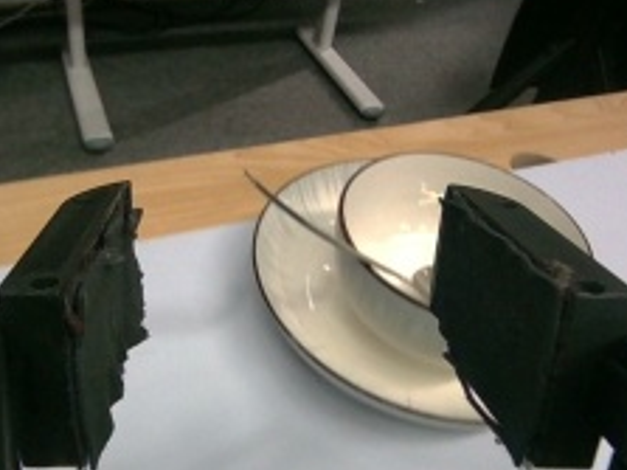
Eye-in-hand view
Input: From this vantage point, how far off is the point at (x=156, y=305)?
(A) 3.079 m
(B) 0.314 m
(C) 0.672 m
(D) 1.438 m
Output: B
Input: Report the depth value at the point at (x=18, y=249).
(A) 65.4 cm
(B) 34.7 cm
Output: B
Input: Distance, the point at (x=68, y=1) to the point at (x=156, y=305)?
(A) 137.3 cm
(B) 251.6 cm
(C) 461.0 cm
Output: A
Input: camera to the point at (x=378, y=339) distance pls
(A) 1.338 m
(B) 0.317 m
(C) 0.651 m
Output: B
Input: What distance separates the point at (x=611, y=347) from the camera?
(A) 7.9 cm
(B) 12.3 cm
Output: A
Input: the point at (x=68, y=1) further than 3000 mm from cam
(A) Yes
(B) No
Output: B
